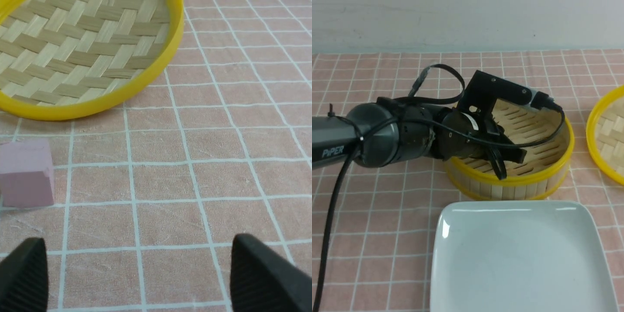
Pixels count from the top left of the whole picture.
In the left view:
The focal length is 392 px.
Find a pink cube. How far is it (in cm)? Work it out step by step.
Position in the image: (25, 173)
Edge pixels: (21, 141), (29, 207)
Size in pixels = sqrt((29 - 21)^2 + (207 - 141)^2) = 66 px
Physical size: about 4.4 cm
Distance = focal length * physical size / size in pixels = 392 * 4.4 / 66 = 26.1 cm
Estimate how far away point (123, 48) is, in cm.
35.3
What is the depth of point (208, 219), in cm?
25.2
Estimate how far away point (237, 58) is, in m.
0.421
